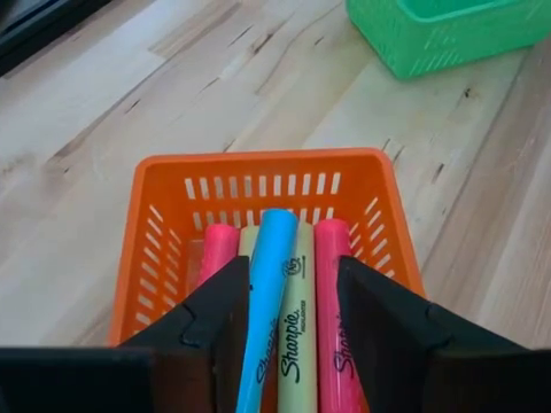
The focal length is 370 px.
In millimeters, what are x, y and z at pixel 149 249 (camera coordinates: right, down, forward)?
(-55, 19, 160)

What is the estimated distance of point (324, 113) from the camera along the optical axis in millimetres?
258

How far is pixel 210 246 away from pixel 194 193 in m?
0.028

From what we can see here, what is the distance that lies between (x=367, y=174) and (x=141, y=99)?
0.177m

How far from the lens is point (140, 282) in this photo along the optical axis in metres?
0.149

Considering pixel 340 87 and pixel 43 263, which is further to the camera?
pixel 340 87

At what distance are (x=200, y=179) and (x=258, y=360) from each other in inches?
3.40

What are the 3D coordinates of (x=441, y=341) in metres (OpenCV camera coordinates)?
(0.027, 0.022, 0.062)

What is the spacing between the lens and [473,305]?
0.192 m

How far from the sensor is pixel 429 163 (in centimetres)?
23.7

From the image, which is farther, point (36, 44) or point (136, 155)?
point (36, 44)

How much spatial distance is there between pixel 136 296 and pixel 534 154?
0.821 ft

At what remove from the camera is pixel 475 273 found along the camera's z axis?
201mm

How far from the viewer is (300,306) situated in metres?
0.169

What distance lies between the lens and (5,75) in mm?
276

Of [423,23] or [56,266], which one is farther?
[423,23]

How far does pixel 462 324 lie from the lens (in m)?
0.068

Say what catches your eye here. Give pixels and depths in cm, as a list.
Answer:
- blue marker (265, 299): 15.7 cm
